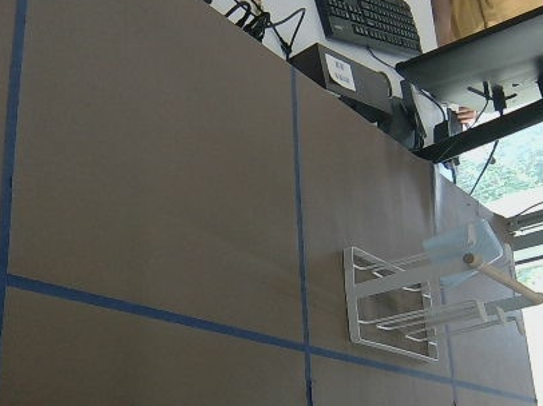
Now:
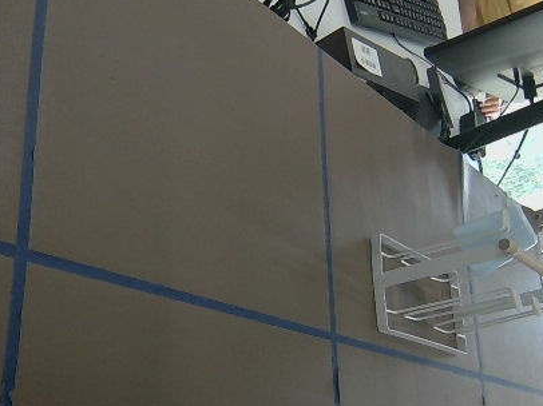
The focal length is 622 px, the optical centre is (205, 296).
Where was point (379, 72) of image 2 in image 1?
[352, 87]
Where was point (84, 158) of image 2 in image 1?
[61, 183]
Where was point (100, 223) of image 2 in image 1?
[77, 246]
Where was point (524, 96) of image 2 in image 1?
[494, 108]
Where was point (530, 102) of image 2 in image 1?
[499, 113]
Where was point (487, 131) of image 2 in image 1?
[459, 142]
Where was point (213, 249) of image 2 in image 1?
[188, 267]
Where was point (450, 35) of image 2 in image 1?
[424, 48]
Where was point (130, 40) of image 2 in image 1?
[106, 66]
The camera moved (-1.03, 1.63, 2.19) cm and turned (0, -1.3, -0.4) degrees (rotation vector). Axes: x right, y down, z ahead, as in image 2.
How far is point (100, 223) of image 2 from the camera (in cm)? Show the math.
Match in image 1: (77, 246)
Lens distortion: small
Without the rotation = (77, 246) rotated by (0, 1.3, 0.4) degrees = (92, 245)
Disparity in y = 245 - 223 = 22 px
Pixels from centre = 245 - 296 = -51 px
Depth = (focal length * move down - pixels from centre * move ahead) / disparity = (622 * 1.63 - (-51) * 2.19) / 22 = (1013.86 - (-111.69)) / 22 = 1125.55 / 22 = 51.2 cm
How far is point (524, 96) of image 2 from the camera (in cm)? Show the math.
Match in image 1: (494, 108)
Lens distortion: small
Without the rotation = (494, 108) rotated by (0, 1.3, 0.4) degrees = (513, 108)
Disparity in y = 108 - 96 = 12 px
Pixels from centre = 108 - 296 = -188 px
Depth = (focal length * move down - pixels from centre * move ahead) / disparity = (622 * 1.63 - (-188) * 2.19) / 12 = (1013.86 - (-411.72)) / 12 = 1425.58 / 12 = 118.8 cm
